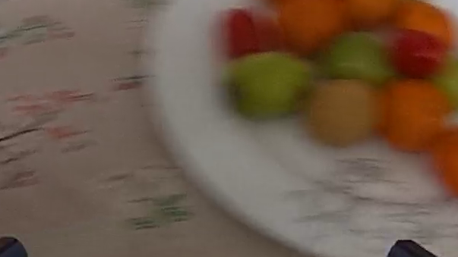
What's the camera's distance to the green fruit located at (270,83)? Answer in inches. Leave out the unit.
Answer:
9
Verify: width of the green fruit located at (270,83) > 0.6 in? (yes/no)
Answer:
Yes
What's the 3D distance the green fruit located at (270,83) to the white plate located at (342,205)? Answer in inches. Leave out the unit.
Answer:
2
